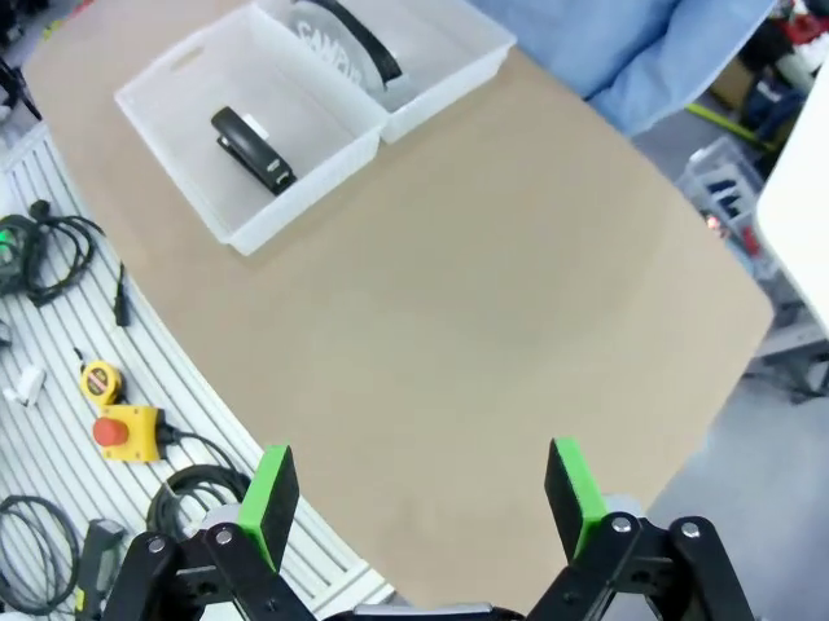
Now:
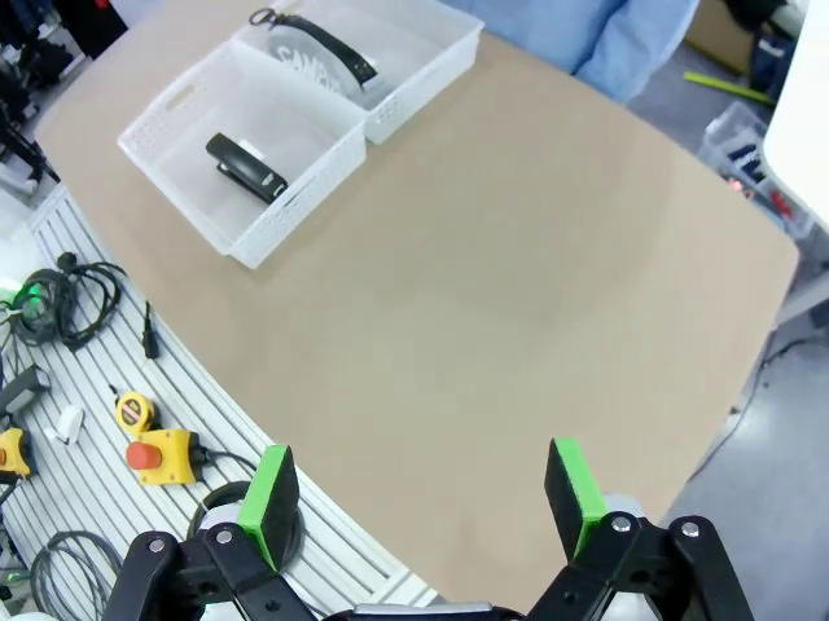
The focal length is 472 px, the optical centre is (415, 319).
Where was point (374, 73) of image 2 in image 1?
[400, 72]
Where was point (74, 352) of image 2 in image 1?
[39, 308]
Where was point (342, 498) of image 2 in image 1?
[318, 500]
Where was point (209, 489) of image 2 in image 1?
[173, 469]
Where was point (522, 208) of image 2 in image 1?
[524, 234]
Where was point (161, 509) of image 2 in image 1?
[122, 485]
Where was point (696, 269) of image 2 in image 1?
[677, 317]
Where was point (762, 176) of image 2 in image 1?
[736, 212]
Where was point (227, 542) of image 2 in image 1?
on the gripper
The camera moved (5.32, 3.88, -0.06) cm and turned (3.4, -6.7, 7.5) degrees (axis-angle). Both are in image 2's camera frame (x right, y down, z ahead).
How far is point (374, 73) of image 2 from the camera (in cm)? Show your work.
Same point in image 1: (400, 72)
Lens distortion: too large to triangulate
Depth by eye ~ 49.8 cm
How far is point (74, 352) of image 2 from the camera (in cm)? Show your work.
Same point in image 1: (39, 308)
Lens distortion: too large to triangulate
Depth by eye ~ 66.4 cm
